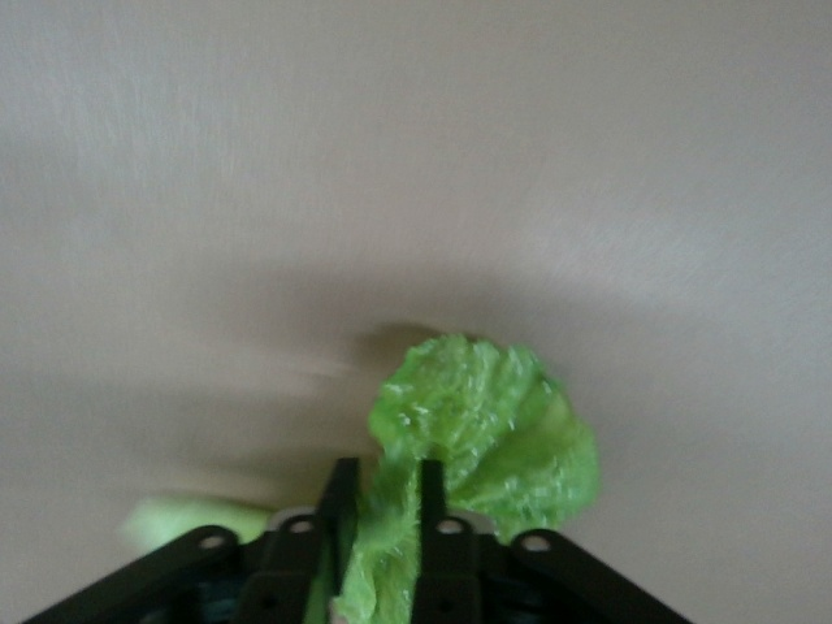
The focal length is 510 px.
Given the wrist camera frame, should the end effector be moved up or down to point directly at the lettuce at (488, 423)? up
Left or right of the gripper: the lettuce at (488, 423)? right
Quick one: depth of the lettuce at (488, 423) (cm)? 18.1 centimetres
